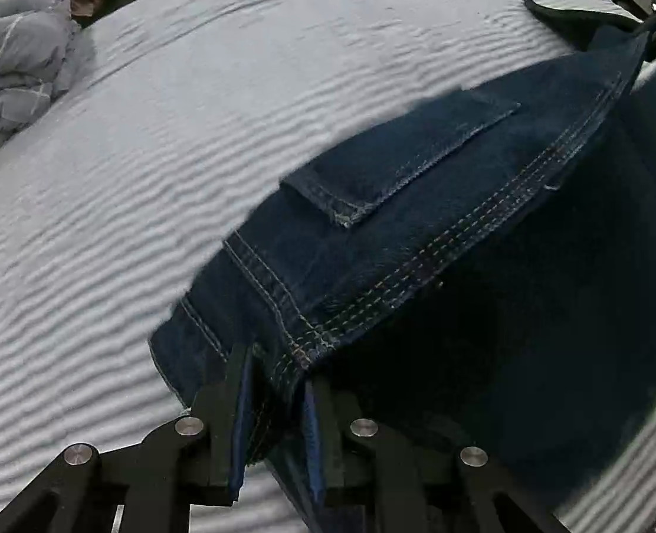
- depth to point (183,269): 0.284 m
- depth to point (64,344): 0.259 m
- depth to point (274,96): 0.390 m
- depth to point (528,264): 0.218 m
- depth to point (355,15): 0.492 m
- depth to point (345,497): 0.065 m
